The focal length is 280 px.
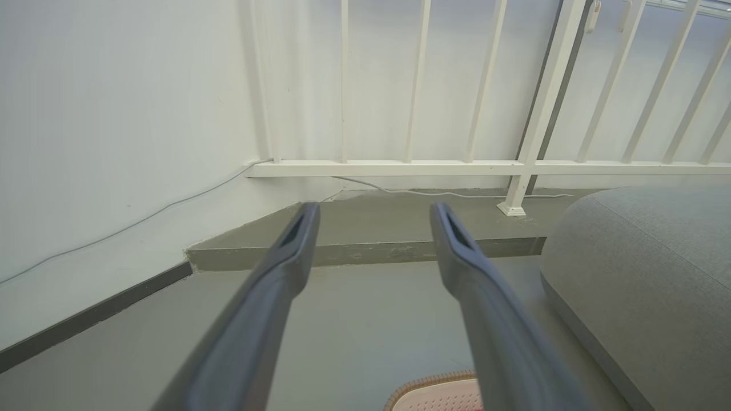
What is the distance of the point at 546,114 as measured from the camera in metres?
0.774

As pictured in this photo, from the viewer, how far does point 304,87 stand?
0.807 metres

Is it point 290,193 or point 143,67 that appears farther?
point 290,193

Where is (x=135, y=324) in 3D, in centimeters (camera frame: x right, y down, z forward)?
(-49.6, 27.9, 58.5)

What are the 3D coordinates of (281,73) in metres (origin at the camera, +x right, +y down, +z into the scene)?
(-0.217, -0.327, 0.737)

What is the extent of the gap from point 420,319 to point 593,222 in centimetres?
40.2

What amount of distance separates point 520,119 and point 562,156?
0.204 m

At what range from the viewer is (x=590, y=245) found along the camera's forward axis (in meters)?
0.508

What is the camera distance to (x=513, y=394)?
0.185ft

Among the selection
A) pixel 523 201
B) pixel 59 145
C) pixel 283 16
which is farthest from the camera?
pixel 523 201

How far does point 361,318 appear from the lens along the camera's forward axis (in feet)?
2.066

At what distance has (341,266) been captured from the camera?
0.770 m

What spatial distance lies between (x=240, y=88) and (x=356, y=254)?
50.8 centimetres

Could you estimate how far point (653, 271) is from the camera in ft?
1.325

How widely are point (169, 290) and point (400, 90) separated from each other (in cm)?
87.1

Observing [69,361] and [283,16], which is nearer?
[69,361]

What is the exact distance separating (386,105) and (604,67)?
686mm

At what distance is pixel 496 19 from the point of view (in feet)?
2.143

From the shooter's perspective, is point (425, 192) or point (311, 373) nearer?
point (311, 373)

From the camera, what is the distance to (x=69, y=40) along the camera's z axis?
16.35 inches

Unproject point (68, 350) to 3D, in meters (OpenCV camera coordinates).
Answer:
(-0.594, 0.310, 0.520)

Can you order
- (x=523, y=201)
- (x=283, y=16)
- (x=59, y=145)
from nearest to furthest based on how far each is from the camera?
(x=59, y=145)
(x=283, y=16)
(x=523, y=201)

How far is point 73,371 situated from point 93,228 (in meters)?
0.273
